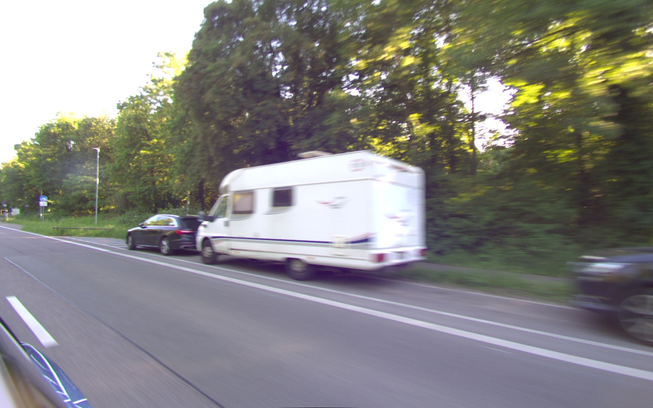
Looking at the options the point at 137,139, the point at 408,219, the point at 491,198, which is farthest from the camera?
the point at 137,139

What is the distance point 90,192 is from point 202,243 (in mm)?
43197

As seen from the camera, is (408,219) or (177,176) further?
(177,176)

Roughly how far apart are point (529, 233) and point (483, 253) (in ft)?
5.51

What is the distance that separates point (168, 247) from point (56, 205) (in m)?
60.7

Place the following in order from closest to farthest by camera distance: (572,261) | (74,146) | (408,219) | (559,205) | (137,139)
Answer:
(408,219) → (572,261) → (559,205) → (137,139) → (74,146)

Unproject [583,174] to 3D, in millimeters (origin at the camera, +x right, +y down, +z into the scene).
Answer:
(11367, -1184, 14717)

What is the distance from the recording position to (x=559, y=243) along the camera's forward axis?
1008 cm

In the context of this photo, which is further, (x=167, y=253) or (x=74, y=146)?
(x=74, y=146)

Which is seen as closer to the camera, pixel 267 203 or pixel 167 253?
pixel 267 203

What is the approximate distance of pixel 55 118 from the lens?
60159mm

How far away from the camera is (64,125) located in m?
50.3

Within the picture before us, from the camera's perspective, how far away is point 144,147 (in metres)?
33.4

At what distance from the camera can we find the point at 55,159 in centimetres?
4894

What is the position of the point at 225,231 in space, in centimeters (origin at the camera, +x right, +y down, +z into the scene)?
(-265, 76, 941)

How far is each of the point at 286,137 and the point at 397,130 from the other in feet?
17.7

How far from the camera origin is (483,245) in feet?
40.7

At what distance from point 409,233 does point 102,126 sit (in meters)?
51.2

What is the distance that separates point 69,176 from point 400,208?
52.1 meters

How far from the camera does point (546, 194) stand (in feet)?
36.8

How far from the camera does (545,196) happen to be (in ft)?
39.4

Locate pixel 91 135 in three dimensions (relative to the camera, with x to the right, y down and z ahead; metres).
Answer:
(-31.09, -8.86, 45.81)

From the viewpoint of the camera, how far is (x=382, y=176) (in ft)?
21.5
